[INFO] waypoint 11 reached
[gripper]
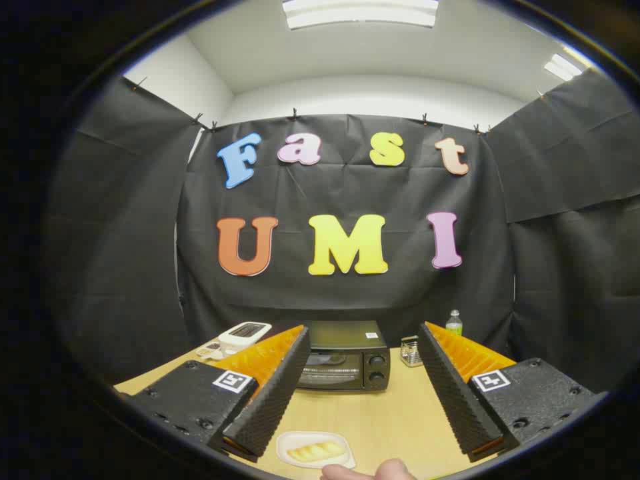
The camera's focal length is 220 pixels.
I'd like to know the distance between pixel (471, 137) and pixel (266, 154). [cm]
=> 129
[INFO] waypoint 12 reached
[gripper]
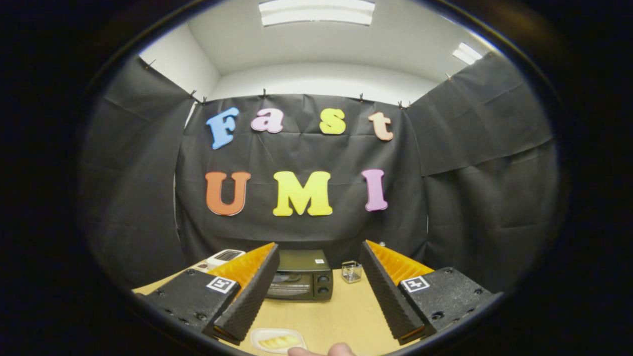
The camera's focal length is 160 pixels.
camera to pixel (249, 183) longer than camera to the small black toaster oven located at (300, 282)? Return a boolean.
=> True
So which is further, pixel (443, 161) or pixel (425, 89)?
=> pixel (425, 89)
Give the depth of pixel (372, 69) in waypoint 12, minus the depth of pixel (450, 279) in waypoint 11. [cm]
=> 64
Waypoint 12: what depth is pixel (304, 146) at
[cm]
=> 109
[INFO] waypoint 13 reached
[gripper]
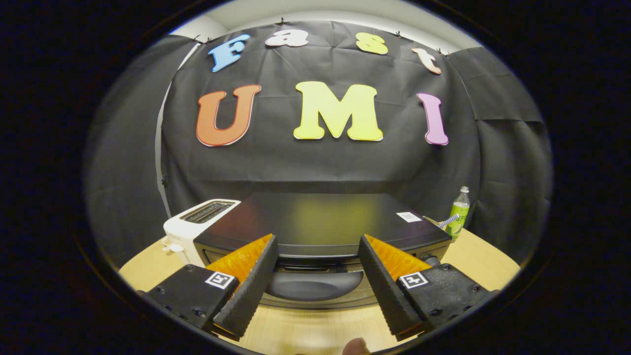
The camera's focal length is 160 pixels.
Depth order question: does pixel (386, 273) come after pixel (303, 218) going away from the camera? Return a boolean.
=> False
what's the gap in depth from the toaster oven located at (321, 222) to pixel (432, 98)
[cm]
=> 32
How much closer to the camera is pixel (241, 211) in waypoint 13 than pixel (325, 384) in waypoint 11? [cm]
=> 21
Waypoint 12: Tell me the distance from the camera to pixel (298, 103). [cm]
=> 119
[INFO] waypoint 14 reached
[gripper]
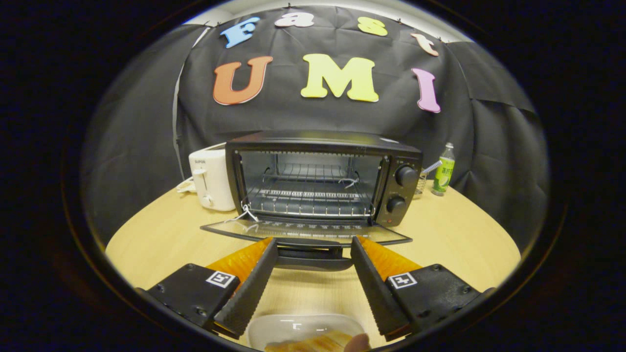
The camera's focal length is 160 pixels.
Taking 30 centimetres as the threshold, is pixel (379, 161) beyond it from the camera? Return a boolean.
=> False
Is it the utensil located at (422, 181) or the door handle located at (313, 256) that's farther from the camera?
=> utensil
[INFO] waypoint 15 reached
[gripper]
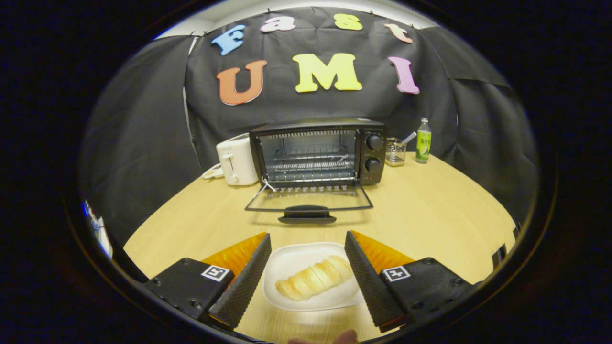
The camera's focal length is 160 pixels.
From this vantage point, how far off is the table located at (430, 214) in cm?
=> 27
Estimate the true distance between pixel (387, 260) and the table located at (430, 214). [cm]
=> 28
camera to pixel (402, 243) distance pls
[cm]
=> 22
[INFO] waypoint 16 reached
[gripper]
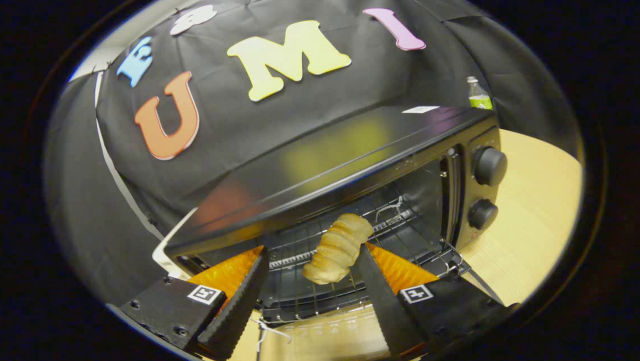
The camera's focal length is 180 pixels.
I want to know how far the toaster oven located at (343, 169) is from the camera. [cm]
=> 13
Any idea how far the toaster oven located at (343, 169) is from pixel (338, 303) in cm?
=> 18
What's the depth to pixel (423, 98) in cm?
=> 51
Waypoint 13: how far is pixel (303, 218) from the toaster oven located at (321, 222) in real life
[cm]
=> 3
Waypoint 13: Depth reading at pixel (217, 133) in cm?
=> 53
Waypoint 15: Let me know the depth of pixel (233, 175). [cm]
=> 44
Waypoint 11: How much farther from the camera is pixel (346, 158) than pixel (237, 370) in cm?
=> 101
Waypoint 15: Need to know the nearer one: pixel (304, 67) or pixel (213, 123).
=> pixel (304, 67)
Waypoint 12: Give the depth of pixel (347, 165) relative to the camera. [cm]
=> 107
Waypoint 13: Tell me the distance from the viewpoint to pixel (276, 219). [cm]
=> 22
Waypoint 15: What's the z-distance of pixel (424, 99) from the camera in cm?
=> 62
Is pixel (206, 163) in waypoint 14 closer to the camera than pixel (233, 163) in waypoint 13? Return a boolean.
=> True
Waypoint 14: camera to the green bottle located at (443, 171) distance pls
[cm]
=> 41
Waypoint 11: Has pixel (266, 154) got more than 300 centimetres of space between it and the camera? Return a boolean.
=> False
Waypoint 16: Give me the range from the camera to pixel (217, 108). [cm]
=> 47
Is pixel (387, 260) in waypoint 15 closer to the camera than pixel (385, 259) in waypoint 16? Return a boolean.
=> True
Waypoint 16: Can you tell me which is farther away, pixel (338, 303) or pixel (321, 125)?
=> pixel (321, 125)
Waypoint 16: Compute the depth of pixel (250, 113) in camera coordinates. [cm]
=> 49
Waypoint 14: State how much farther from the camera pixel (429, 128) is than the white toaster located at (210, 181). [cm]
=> 34
